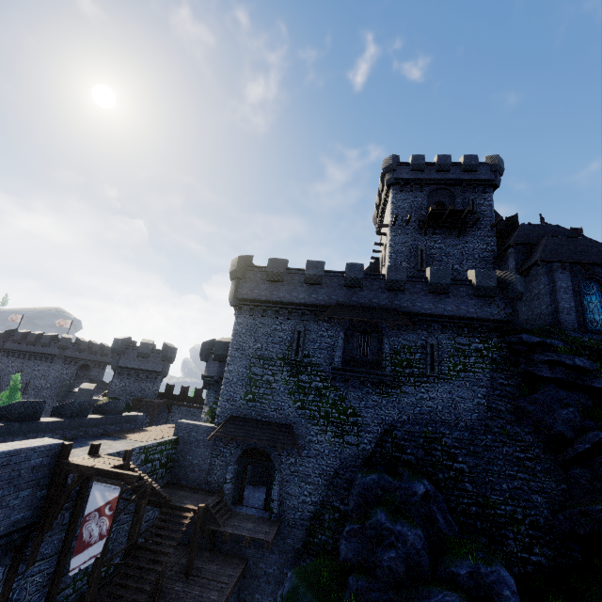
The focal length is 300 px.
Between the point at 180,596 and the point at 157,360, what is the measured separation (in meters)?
26.0

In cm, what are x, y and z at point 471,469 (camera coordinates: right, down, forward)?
(1011, 1000, 1783)

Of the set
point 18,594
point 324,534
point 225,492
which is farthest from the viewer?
point 225,492

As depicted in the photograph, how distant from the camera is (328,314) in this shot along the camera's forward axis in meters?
21.3

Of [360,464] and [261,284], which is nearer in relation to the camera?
[360,464]

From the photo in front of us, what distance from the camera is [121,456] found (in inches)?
611

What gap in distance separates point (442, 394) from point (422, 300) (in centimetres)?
645

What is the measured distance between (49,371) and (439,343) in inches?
2099

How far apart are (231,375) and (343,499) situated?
35.2ft

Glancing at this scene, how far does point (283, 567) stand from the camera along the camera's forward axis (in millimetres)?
17938

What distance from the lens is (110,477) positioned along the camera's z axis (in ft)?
36.0

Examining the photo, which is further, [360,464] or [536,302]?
[536,302]

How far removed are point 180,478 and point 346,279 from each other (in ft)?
58.4

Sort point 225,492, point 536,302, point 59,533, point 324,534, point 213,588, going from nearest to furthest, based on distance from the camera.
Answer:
point 59,533, point 213,588, point 324,534, point 225,492, point 536,302

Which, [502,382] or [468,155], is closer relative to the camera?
[502,382]

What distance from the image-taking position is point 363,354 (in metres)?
26.7

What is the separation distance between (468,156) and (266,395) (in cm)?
3016

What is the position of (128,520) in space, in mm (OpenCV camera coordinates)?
(-9426, 11994, 16438)

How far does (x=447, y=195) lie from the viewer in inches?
1206

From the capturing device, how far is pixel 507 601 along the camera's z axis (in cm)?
1328

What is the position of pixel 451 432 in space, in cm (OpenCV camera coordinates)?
(939, 821, 1884)

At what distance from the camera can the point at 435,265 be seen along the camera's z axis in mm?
28359

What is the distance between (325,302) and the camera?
73.4ft
